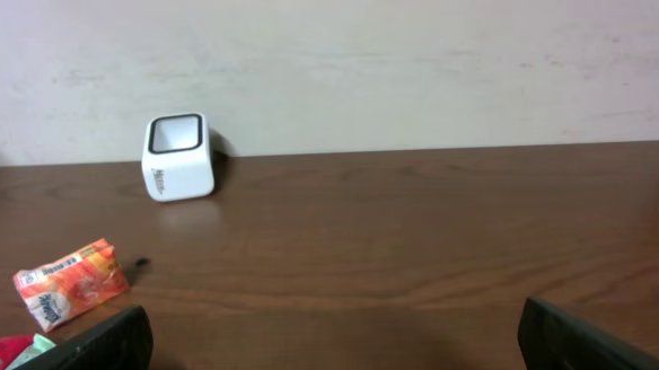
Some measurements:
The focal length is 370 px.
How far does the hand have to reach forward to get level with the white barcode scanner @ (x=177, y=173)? 14.8 in
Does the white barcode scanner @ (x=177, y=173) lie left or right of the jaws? left
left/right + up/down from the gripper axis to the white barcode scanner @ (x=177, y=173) left: 7.8 in and down: 3.6 in
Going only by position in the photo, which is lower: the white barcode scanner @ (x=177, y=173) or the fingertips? the fingertips
